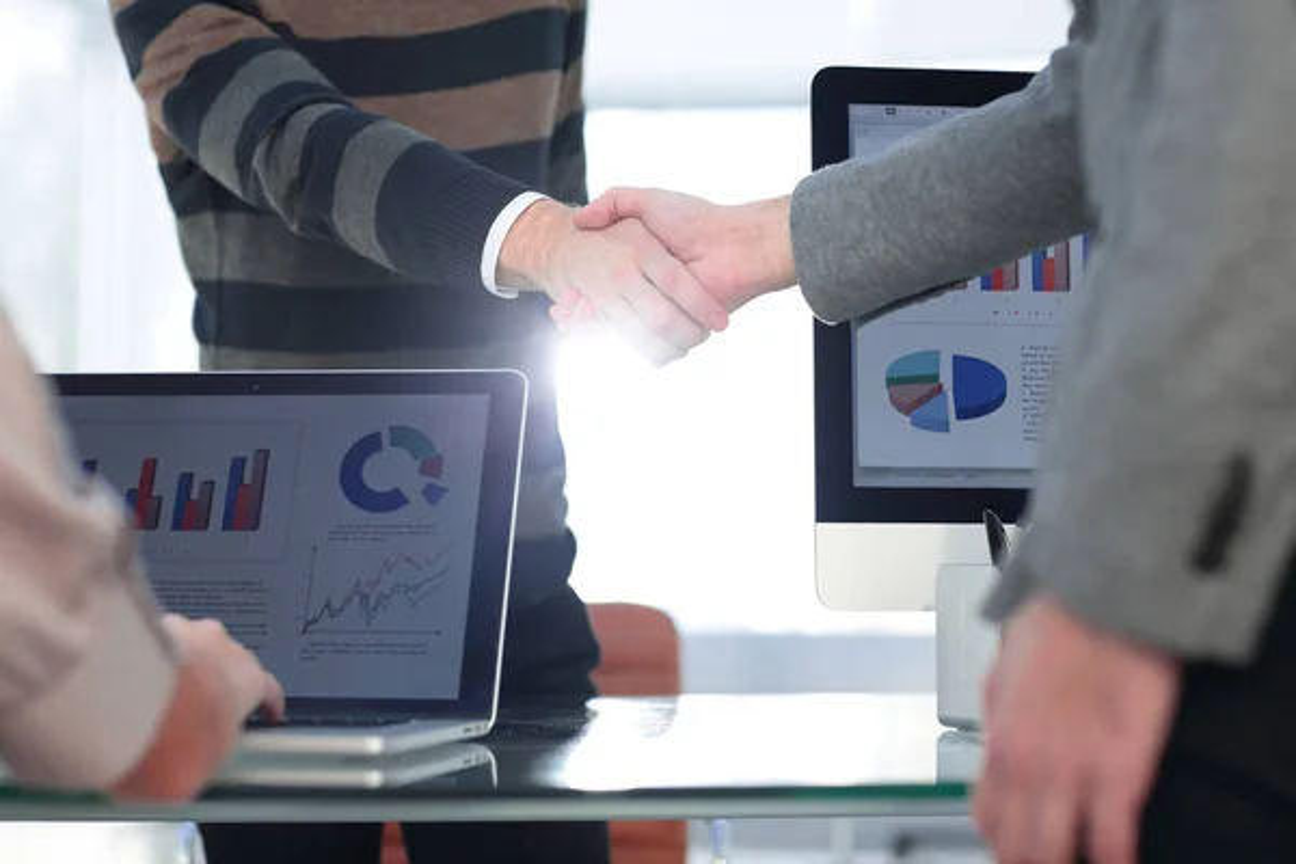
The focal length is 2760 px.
[INFO] the laptop at 327,532 span across: 31 centimeters
